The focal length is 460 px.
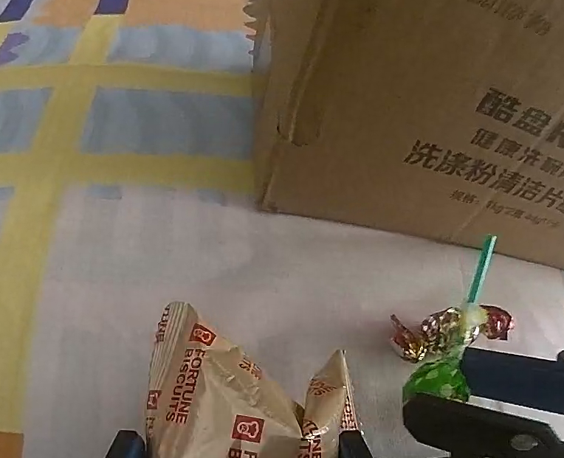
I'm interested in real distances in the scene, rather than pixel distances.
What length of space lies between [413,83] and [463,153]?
1.67 inches

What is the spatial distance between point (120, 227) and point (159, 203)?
2.1 centimetres

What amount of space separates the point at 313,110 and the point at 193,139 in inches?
3.58

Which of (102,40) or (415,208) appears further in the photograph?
(102,40)

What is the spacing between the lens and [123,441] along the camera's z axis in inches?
3.78

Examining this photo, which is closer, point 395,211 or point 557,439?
point 557,439

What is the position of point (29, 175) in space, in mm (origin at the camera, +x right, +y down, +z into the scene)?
(-119, -31, 194)

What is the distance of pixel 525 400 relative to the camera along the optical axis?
138 mm

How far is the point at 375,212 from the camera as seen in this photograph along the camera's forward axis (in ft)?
0.68

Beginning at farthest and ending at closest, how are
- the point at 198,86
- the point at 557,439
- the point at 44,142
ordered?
the point at 198,86
the point at 44,142
the point at 557,439

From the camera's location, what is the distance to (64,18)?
1.006ft

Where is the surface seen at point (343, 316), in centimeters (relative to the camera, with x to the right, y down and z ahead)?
(2.6, 3.5, 18.4)

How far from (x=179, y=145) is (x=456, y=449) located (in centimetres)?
18.6

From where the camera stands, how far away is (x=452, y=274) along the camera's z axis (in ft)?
0.71

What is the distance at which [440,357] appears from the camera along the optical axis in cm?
16.4

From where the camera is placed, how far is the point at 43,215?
0.18m

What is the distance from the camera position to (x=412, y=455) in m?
0.15

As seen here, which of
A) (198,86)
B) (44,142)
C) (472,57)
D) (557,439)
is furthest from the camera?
(198,86)

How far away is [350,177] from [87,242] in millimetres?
113

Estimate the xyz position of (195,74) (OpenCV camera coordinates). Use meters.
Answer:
(-0.052, -0.100, 0.276)

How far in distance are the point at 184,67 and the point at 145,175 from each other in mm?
107

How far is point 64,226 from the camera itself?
180 millimetres

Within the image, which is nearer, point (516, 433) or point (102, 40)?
point (516, 433)
